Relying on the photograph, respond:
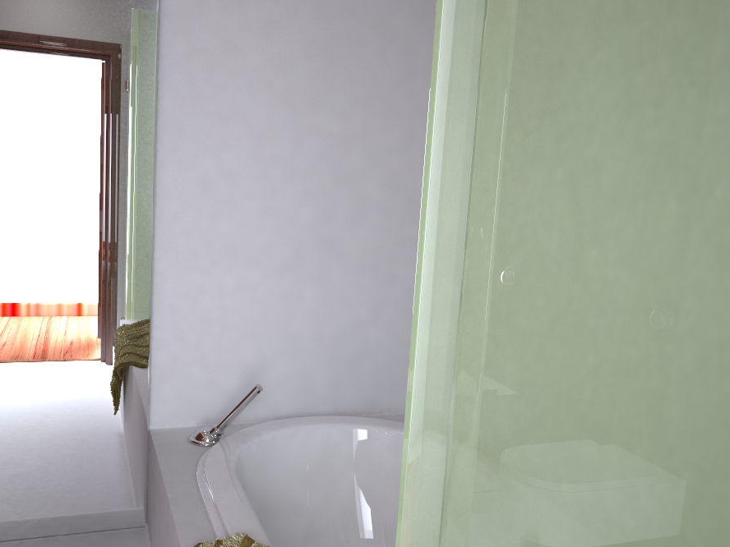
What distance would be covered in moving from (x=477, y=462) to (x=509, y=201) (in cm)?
20

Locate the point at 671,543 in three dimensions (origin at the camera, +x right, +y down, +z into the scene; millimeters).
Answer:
(155, 137, 371)

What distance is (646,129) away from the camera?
15.5 inches

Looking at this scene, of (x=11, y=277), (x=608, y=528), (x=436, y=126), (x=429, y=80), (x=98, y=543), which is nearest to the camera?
(x=608, y=528)

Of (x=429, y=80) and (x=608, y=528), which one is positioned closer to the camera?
(x=608, y=528)

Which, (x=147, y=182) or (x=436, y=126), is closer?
(x=436, y=126)

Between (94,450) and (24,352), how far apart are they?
374 mm

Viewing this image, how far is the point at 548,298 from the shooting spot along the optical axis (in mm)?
469

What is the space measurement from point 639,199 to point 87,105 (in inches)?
78.0

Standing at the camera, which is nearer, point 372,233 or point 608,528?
point 608,528

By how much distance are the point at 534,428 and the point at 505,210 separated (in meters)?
0.15

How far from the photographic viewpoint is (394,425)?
2.40 metres

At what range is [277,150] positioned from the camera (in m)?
2.33

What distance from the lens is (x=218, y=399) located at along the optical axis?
93.4 inches

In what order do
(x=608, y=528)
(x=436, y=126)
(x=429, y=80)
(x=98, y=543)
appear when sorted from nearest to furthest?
(x=608, y=528) → (x=436, y=126) → (x=98, y=543) → (x=429, y=80)

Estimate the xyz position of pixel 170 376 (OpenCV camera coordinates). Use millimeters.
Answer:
(-620, 329, 2304)

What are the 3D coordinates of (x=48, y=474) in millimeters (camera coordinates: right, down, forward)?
(-964, 612, 2187)

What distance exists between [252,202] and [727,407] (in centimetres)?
207

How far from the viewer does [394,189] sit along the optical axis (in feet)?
8.18

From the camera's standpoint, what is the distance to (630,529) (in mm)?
397

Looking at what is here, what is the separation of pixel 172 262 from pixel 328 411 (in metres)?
0.75

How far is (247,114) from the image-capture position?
227 centimetres

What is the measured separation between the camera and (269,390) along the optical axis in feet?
7.98
